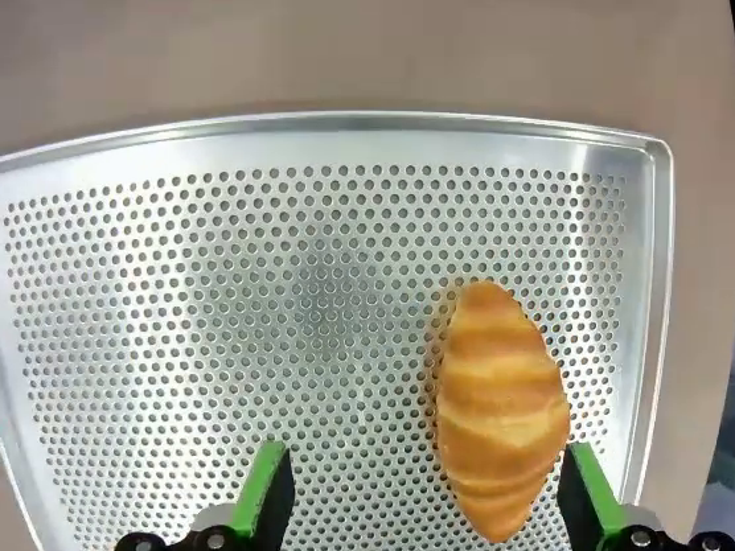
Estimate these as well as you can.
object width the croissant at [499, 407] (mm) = 66
